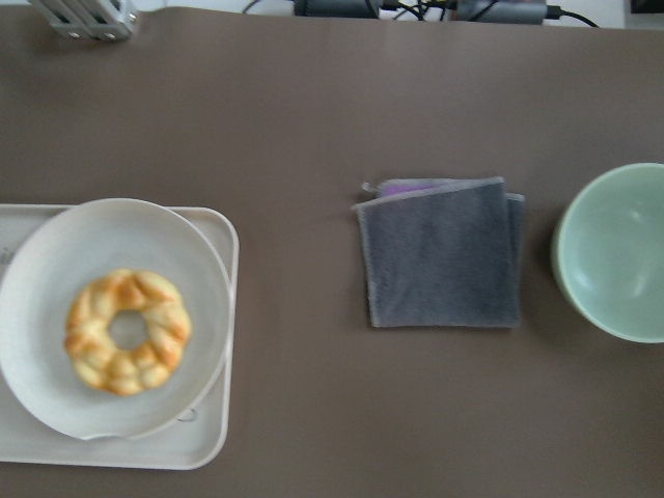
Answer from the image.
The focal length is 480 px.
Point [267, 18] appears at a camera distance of 17.3 inches.
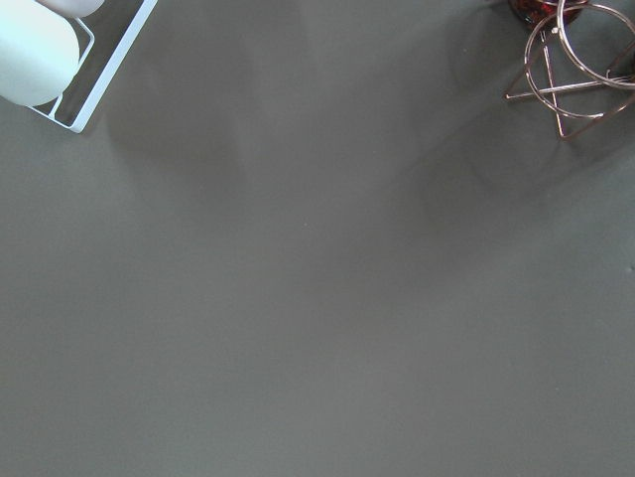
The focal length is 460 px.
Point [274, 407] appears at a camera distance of 15.4 inches.
